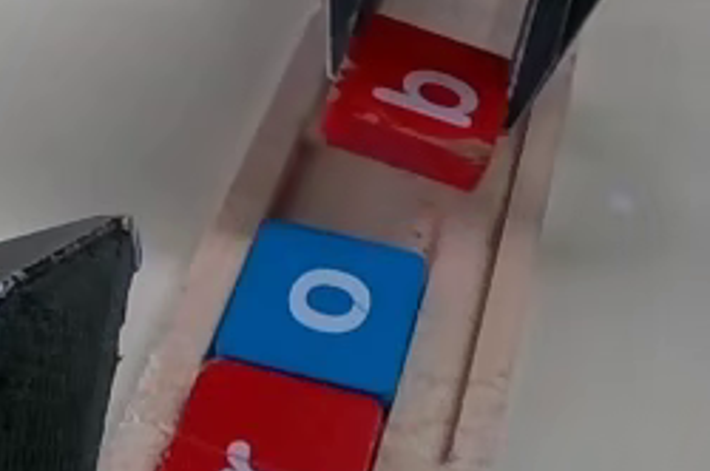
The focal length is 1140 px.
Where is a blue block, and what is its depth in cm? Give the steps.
Position in the image: (325, 302)
Edges: (240, 282), (409, 331)
Apparent size = sqrt((409 - 240)^2 + (331 - 282)^2) = 176 px
True size: about 2.9 cm
Depth = focal length * true size / apparent size = 1140 * 2.9 / 176 = 18.8 cm
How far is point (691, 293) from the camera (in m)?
0.20
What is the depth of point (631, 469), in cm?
17.6
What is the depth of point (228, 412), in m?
0.17
